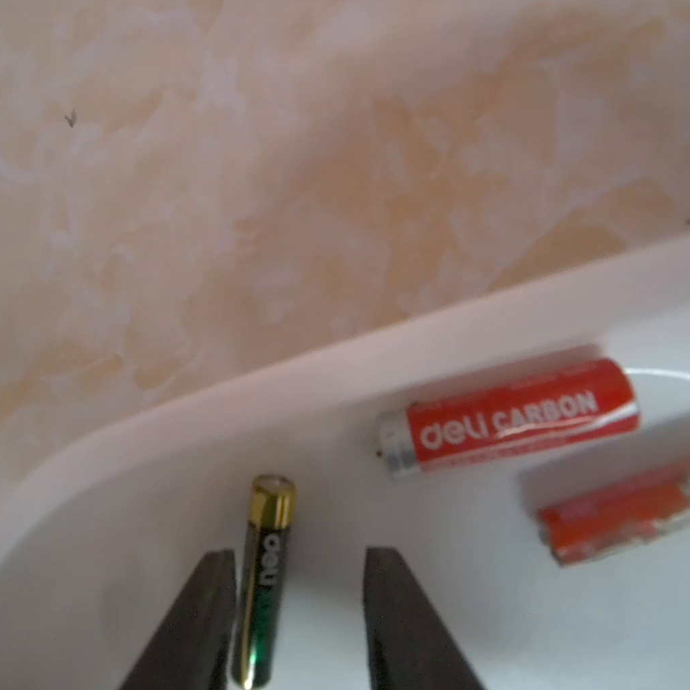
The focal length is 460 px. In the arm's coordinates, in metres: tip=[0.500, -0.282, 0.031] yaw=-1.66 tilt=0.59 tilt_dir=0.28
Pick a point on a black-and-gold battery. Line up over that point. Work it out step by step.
Black-and-gold battery: pixel (265, 575)
Where the gripper would land: (313, 539)
Gap right in the image ≈ -0.010 m
Gap up in the image ≈ -0.005 m
Image right, in the arm's axes = (cos(yaw), sin(yaw)) = (cos(-1.66), sin(-1.66)) = (-0.089, -0.996)
Image up, in the arm's axes = (-sin(yaw), cos(yaw)) = (0.996, -0.089)
Move = gap right · image right + gap up · image up = -0.010 · (-0.089, -0.996) + (-0.005) · (0.996, -0.089) = (-0.004, 0.010) m
Target = tip + move = (0.500, -0.282) + (-0.004, 0.010) = (0.496, -0.272) m
Length of the move = √((-0.004)² + 0.010²) = 0.011 m
Lined up before moving (within 0.02 m)? 0.011 < 0.02, so yes
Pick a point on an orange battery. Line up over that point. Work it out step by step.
Orange battery: pixel (666, 501)
Where the gripper would land: (313, 539)
Gap right in the image ≈ 0.072 m
Gap up in the image ≈ 0.015 m
Image right, in the arm's axes = (cos(yaw), sin(yaw)) = (cos(-1.66), sin(-1.66)) = (-0.089, -0.996)
Image up, in the arm's axes = (-sin(yaw), cos(yaw)) = (0.996, -0.089)
Move = gap right · image right + gap up · image up = 0.072 · (-0.089, -0.996) + 0.015 · (0.996, -0.089) = (0.009, -0.073) m
Target = tip + move = (0.500, -0.282) + (0.009, -0.073) = (0.509, -0.355) m
Length of the move = √(0.009² + (-0.073)²) = 0.074 m
Lined up before moving (within 0.02 m)? 0.074 ≥ 0.02, so no
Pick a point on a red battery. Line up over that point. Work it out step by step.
Red battery: pixel (510, 418)
Where the gripper would land: (313, 539)
Gap right in the image ≈ 0.044 m
Gap up in the image ≈ 0.030 m
Image right, in the arm's axes = (cos(yaw), sin(yaw)) = (cos(-1.66), sin(-1.66)) = (-0.089, -0.996)
Image up, in the arm's axes = (-sin(yaw), cos(yaw)) = (0.996, -0.089)
Move = gap right · image right + gap up · image up = 0.044 · (-0.089, -0.996) + 0.030 · (0.996, -0.089) = (0.026, -0.046) m
Target = tip + move = (0.500, -0.282) + (0.026, -0.046) = (0.526, -0.328) m
Length of the move = √(0.026² + (-0.046)²) = 0.053 m
Lined up before moving (within 0.02 m)? 0.053 ≥ 0.02, so no
